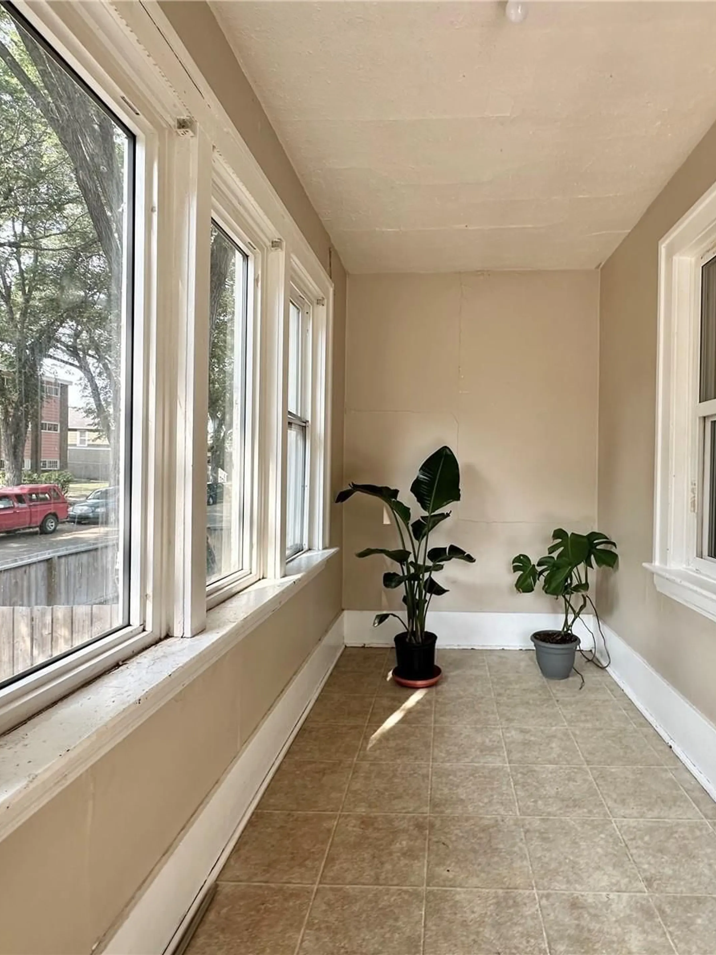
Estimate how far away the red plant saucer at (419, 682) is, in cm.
282.4
